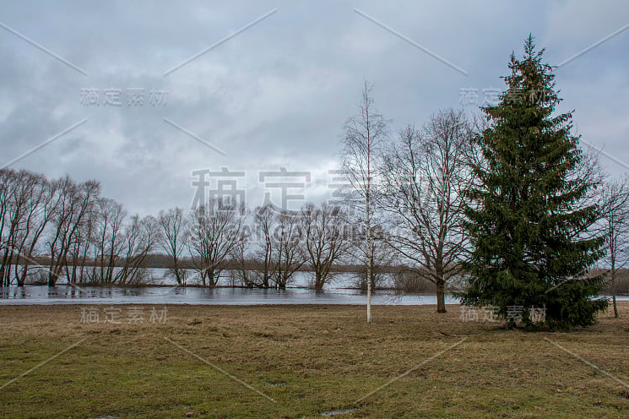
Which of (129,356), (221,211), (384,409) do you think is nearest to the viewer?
(384,409)

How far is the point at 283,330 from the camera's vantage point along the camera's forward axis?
13.0m

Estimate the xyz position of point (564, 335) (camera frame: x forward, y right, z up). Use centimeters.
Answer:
(1251, 752, -380)

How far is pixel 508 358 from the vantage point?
9.09 m

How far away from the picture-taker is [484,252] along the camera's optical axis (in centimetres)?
1368

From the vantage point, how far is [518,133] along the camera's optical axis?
14.1 m

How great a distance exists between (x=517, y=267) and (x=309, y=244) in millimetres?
40164

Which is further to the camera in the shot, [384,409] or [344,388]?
[344,388]

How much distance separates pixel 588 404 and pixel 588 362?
3.17 metres

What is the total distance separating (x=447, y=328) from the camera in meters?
14.9

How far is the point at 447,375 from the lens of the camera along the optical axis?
25.2ft

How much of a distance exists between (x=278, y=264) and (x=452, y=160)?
40.1m

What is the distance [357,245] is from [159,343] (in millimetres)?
10281

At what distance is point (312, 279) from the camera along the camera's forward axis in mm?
57391

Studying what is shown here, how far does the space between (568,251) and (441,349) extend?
6.22 metres

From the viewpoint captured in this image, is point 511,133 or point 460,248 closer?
point 511,133

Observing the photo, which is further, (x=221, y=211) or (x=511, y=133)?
(x=221, y=211)

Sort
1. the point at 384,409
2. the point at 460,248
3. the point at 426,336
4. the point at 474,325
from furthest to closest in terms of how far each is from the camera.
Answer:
the point at 460,248 > the point at 474,325 > the point at 426,336 > the point at 384,409

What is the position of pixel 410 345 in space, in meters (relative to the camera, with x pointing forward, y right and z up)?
(10.77, 2.49, -3.53)

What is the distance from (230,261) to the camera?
192ft

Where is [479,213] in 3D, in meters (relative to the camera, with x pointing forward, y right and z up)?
(13.86, 5.53, -0.13)

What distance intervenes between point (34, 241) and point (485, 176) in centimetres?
4990

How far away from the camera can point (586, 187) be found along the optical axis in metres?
13.3
